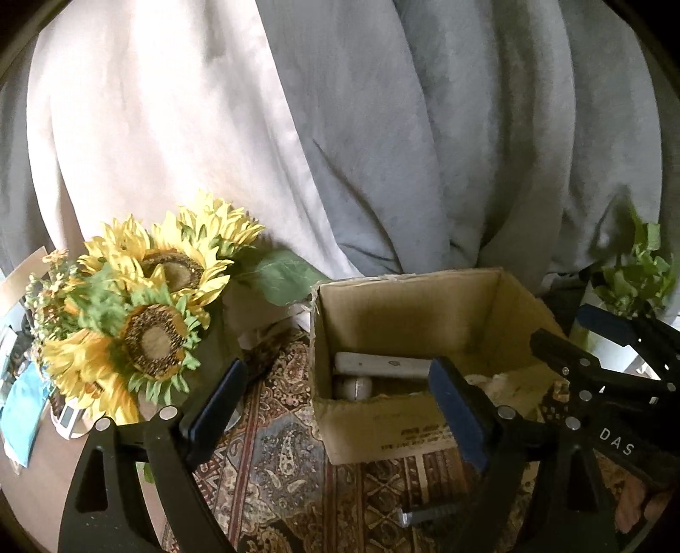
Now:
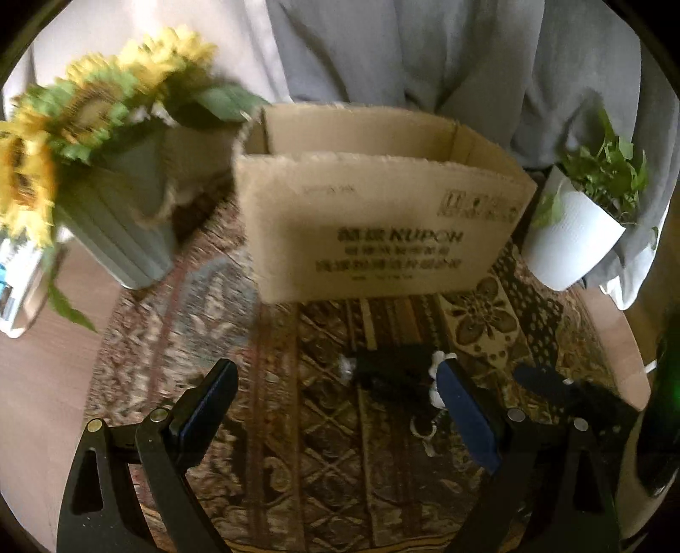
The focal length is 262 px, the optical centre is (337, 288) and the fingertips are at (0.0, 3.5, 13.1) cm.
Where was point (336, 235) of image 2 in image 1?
[399, 433]
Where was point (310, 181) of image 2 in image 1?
[376, 413]
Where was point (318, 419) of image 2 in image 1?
[379, 551]
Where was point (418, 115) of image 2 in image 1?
[464, 273]
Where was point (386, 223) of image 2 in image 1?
[440, 421]
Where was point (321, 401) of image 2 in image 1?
[383, 539]
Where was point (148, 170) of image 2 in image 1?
[215, 358]
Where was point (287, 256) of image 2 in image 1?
[357, 445]
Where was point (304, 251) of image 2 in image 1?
[371, 440]
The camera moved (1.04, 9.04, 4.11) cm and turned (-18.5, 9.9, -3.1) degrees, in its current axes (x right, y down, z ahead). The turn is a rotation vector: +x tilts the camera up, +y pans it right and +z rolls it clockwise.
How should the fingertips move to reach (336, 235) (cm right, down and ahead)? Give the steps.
Same point in image 1: (399, 433)
Lens distortion: too large to triangulate
Depth by eye: about 17.9 cm
Right of the camera = (x - centre x) * depth / focal length = (336 - 337) * 17.9 / 262 = -0.1 cm
Down from the camera = (y - centre y) * depth / focal length = (235 - 288) * 17.9 / 262 = -3.6 cm
Offset = (right, down, depth) - fingertips = (-0.1, -3.6, 17.9) - (0.0, 3.5, 13.1) = (-0.1, -7.1, 4.8) cm
Between the fingers? no
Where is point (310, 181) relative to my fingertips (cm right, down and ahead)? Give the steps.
Same point in image 1: (376, 413)
Lens distortion: too large to triangulate
Depth by eye: about 14.1 cm
Right of the camera: about -1.5 cm
Down from the camera: about -6.2 cm
Offset = (right, down, depth) - fingertips = (-1.5, -6.2, 14.1) - (0.0, 3.5, 13.1) = (-1.5, -9.7, 1.0) cm
Between the fingers? no
